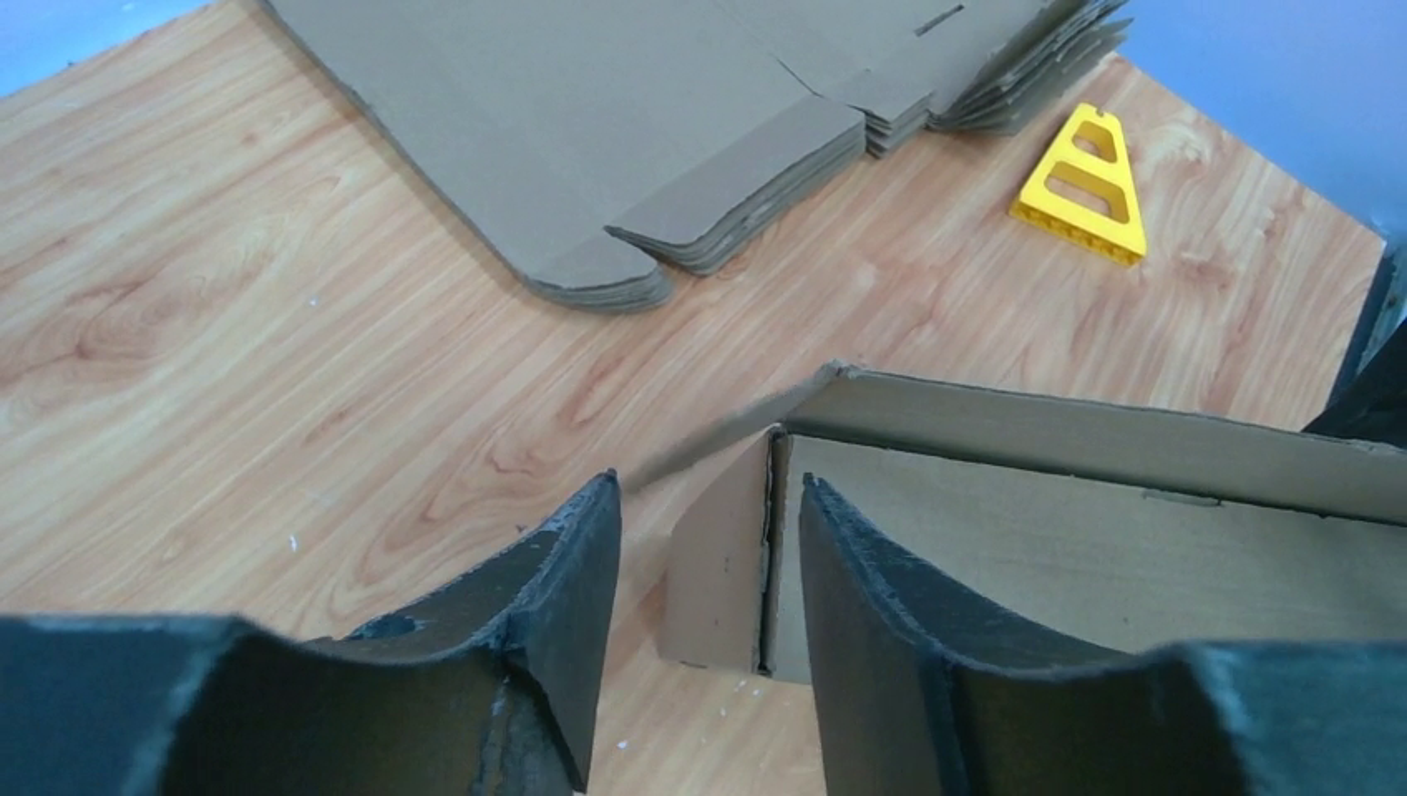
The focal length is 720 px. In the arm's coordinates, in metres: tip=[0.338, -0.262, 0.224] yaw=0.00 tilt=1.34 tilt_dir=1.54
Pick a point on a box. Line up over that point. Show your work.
Box: at (1155, 526)
Going straight down, the gripper lands at: (640, 634)
Error right in the picture ≈ 0.125 m
Error up in the picture ≈ 0.006 m
Picture right, in the arm's axes = (cos(yaw), sin(yaw)) = (cos(0.00), sin(0.00)) = (1.000, 0.000)
Picture up, in the arm's axes = (-sin(yaw), cos(yaw)) = (0.000, 1.000)
Move = error right × picture right + error up × picture up = 0.125 × (1.000, 0.000) + 0.006 × (0.000, 1.000) = (0.125, 0.006) m
Target = tip + move = (0.338, -0.262) + (0.125, 0.006) = (0.463, -0.256) m
Length of the move = √(0.125² + 0.006²) = 0.125 m
Already lined up (within 0.02 m)? 0.125 ≥ 0.02, so no
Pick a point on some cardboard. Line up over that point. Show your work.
Cardboard: at (618, 125)
Going straight down, the gripper lands at: (640, 634)
Error right in the picture ≈ -0.033 m
Error up in the picture ≈ 0.294 m
Picture right, in the arm's axes = (cos(yaw), sin(yaw)) = (cos(0.00), sin(0.00)) = (1.000, 0.000)
Picture up, in the arm's axes = (-sin(yaw), cos(yaw)) = (0.000, 1.000)
Move = error right × picture right + error up × picture up = -0.033 × (1.000, 0.000) + 0.294 × (0.000, 1.000) = (-0.033, 0.294) m
Target = tip + move = (0.338, -0.262) + (-0.033, 0.294) = (0.305, 0.032) m
Length of the move = √((-0.033)² + 0.294²) = 0.296 m
Already lined up (within 0.02 m)? 0.296 ≥ 0.02, so no
